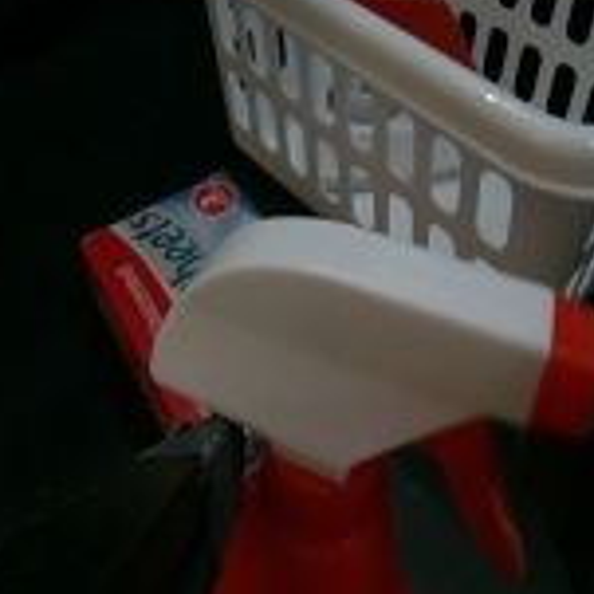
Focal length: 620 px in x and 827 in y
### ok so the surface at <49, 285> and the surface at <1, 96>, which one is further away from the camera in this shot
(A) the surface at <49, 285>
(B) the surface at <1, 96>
B

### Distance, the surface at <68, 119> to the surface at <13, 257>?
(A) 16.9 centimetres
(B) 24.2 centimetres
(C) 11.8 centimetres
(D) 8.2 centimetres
C

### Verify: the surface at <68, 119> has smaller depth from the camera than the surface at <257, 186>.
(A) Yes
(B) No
B

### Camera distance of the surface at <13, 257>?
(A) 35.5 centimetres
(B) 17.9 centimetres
A

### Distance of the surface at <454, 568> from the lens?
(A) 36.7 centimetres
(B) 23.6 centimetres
B

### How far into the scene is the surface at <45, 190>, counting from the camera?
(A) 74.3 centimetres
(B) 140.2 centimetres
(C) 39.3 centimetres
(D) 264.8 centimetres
C

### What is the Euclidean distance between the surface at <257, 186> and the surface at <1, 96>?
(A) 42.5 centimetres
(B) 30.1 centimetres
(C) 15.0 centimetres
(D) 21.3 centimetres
D

